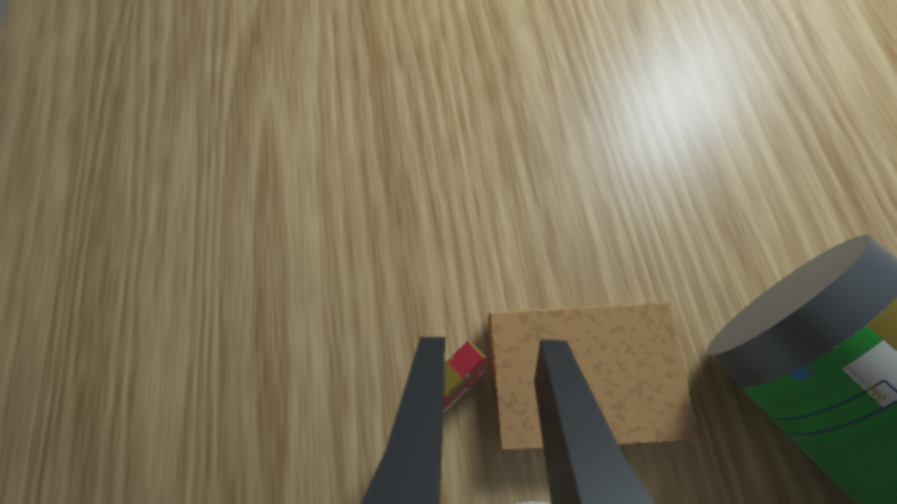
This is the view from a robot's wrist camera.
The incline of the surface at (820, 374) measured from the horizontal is 49 degrees.
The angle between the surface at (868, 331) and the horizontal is 18 degrees.
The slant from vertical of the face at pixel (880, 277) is 80 degrees.
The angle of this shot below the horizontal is 69 degrees.
